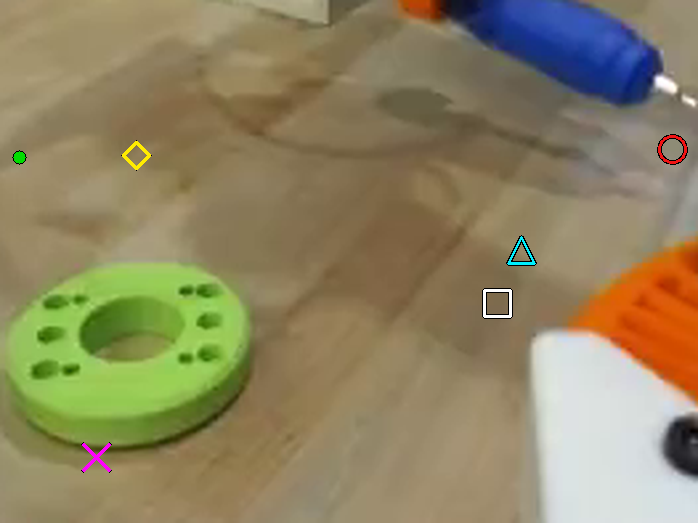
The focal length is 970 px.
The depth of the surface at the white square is 432mm.
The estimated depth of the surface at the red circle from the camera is 542mm.
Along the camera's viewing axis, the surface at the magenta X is 364mm out.
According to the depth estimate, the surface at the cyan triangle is 463mm from the camera.
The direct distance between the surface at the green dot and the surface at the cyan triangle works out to 261mm.
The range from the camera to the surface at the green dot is 521mm.
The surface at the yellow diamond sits 526mm from the camera.
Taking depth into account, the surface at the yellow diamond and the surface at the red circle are 299mm apart.
